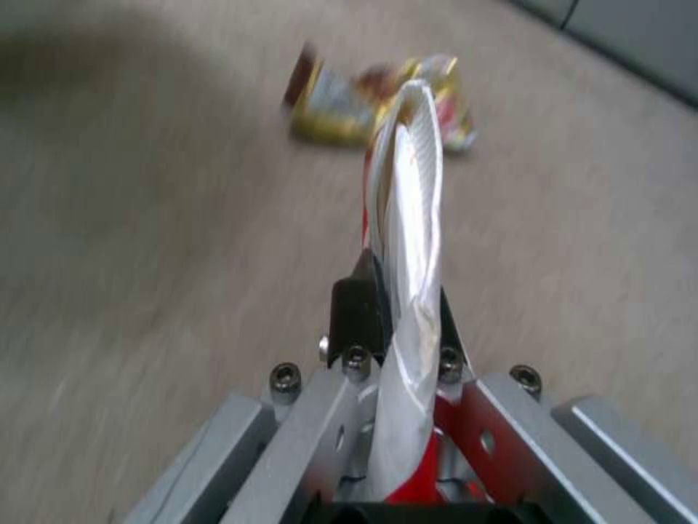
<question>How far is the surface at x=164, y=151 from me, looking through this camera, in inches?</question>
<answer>10 inches</answer>
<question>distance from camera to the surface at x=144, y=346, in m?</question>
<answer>0.18 meters</answer>
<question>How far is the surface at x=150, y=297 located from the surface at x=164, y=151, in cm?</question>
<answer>10 centimeters</answer>
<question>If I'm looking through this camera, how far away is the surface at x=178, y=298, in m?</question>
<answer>0.20 meters</answer>
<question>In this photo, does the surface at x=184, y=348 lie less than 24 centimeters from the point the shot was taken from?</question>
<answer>yes</answer>
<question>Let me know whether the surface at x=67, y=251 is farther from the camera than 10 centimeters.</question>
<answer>yes</answer>
